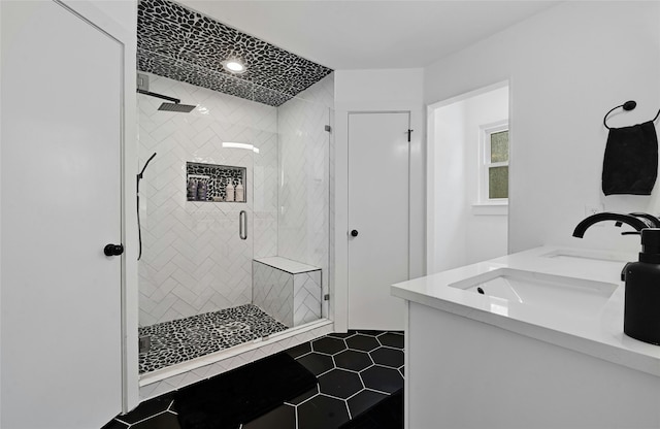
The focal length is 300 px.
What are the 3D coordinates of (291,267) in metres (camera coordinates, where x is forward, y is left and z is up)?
(2.99, 0.39, -0.53)

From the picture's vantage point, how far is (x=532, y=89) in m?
2.04

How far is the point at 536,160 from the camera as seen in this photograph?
203 cm

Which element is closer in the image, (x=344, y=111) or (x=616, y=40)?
(x=616, y=40)

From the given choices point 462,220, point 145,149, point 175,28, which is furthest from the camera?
point 462,220

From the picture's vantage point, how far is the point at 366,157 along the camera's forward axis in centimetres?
279

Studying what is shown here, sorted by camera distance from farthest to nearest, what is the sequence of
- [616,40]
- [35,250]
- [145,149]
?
[145,149] → [616,40] → [35,250]

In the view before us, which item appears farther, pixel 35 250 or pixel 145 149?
pixel 145 149

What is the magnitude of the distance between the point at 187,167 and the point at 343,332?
220 centimetres

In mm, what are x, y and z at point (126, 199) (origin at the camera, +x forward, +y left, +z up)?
(1612, 1099, 81)

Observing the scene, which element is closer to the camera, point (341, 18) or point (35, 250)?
point (35, 250)

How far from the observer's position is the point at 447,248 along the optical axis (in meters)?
3.21

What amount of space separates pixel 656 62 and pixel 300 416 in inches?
104

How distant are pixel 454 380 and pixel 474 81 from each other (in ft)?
7.65

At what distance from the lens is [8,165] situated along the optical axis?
3.72 ft

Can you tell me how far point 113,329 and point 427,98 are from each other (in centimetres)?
285

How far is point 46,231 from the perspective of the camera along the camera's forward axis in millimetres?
1269

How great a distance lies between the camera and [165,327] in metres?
2.73

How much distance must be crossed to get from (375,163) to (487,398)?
2.24 meters

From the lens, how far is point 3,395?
1.11 m

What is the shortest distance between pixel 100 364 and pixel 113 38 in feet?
5.42

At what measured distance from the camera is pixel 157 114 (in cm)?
262

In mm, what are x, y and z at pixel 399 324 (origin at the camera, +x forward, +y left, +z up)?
(2758, -643, -1014)
